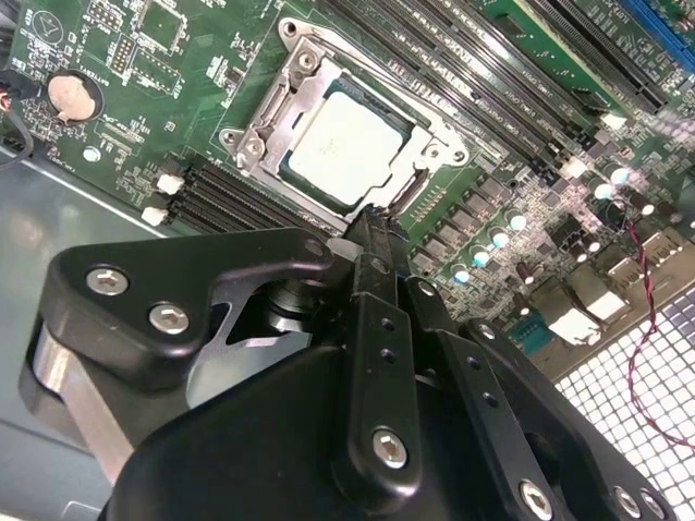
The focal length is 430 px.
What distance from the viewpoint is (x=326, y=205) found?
0.714 ft

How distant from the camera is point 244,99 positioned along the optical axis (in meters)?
0.194

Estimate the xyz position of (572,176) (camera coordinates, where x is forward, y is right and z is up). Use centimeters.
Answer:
(19.1, 10.0, 3.8)

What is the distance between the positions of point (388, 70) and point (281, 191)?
0.248 ft

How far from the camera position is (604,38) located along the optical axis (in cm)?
17.1

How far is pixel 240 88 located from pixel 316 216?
0.231ft

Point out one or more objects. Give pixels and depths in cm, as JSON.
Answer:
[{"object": "cpu cover", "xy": [271, 107], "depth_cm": 18.8}]

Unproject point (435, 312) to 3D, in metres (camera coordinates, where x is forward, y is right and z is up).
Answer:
(0.114, 0.023, -0.014)

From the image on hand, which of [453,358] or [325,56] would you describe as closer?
[453,358]

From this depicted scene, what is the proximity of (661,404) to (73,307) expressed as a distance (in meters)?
0.221

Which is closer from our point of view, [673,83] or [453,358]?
[453,358]

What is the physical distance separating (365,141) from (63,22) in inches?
5.37

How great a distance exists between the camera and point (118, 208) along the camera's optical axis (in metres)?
0.220

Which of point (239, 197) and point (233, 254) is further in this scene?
point (239, 197)

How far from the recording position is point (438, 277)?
24.4 centimetres

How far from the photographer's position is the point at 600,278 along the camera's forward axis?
0.222 metres

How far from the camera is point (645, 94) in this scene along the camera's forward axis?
17.9 centimetres

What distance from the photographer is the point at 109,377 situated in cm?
6.6
